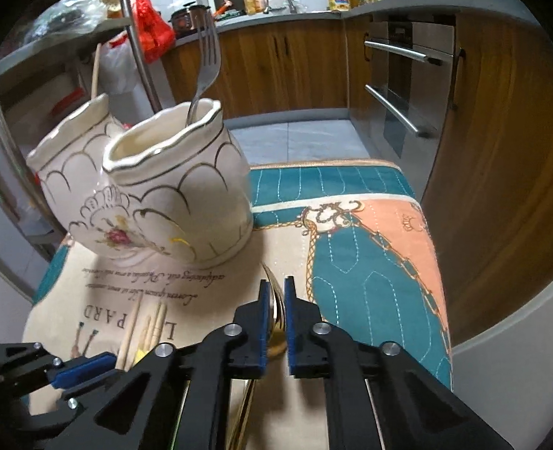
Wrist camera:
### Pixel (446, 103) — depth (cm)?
34.7 centimetres

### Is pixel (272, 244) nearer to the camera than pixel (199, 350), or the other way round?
pixel (199, 350)

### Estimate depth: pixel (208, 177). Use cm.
11.0 centimetres

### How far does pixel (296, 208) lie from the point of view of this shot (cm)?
18.4 centimetres

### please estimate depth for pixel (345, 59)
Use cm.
108.8 centimetres

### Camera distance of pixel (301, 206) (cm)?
18.5 centimetres

